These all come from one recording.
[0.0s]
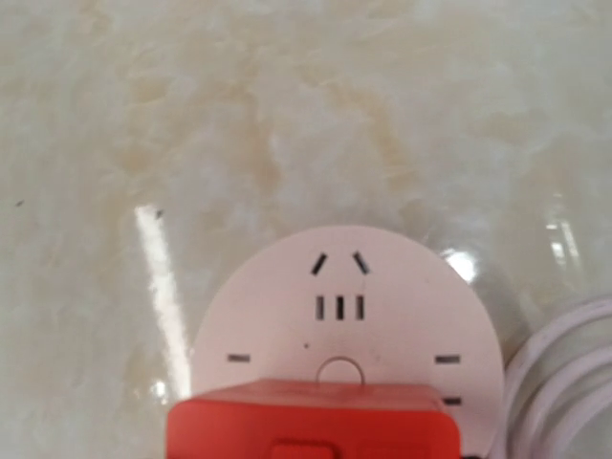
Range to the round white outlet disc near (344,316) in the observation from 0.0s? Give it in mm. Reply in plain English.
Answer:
The depth is 148 millimeters.
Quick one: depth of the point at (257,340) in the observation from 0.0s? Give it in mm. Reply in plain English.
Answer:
It's 152 millimeters away.
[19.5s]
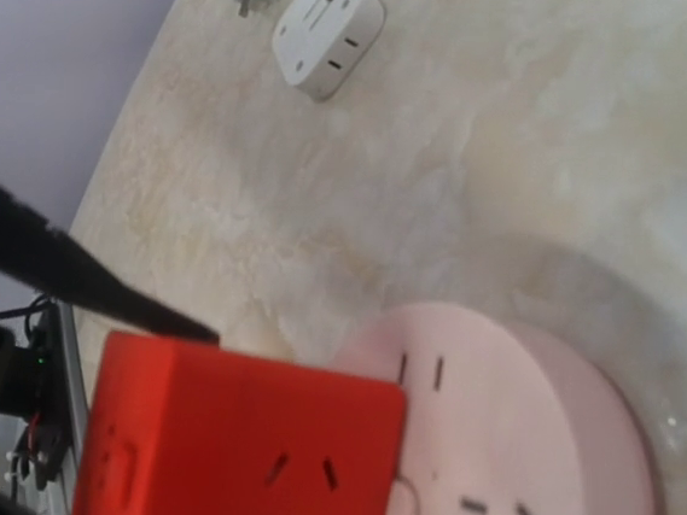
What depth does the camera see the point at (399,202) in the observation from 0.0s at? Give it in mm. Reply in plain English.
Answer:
Approximately 187 millimeters.
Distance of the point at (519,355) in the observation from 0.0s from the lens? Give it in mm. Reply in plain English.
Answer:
161 millimeters or so.
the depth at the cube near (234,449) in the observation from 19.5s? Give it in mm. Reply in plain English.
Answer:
It's 119 millimeters away.
